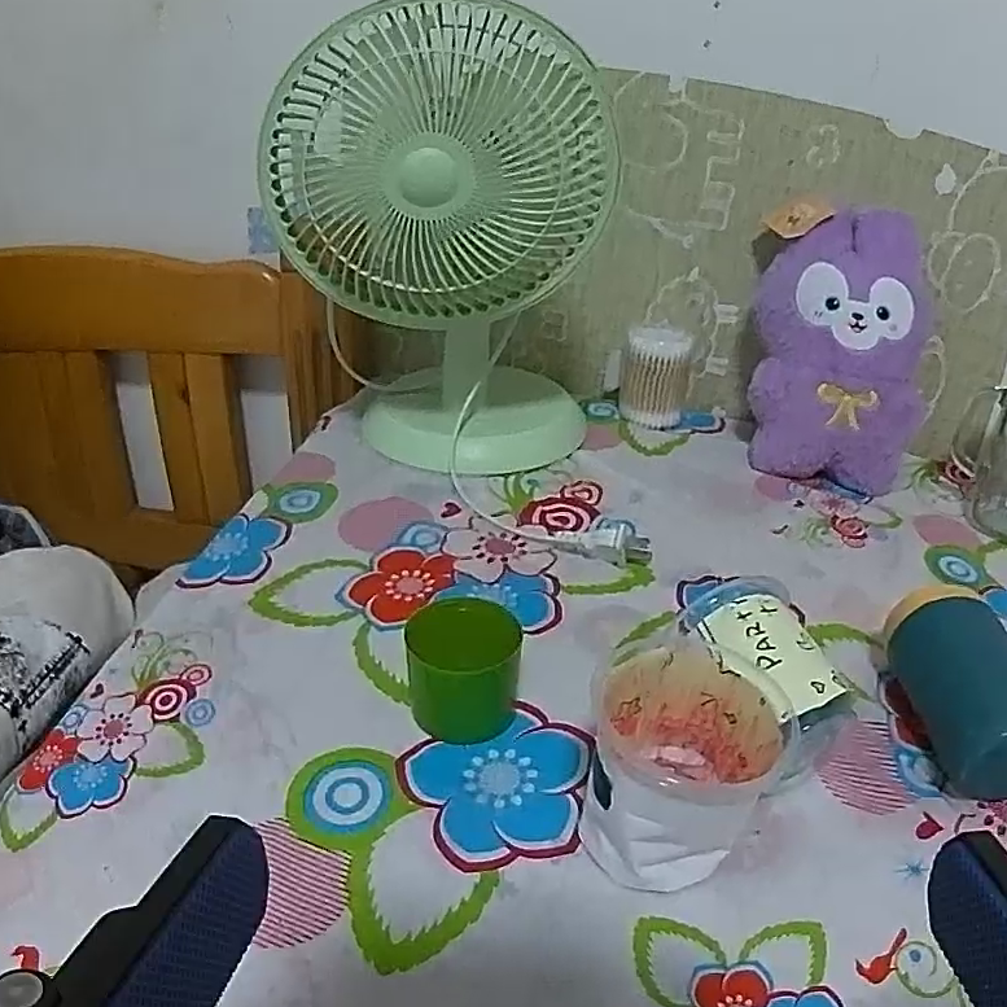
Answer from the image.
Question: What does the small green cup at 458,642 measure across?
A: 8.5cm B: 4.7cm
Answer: B

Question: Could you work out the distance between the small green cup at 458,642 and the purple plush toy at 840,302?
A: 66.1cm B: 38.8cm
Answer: B

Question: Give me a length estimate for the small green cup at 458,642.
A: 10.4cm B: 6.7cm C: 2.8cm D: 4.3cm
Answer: B

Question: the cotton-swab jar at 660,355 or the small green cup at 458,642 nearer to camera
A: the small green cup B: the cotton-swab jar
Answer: A

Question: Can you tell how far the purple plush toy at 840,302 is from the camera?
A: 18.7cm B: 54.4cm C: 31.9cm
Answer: B

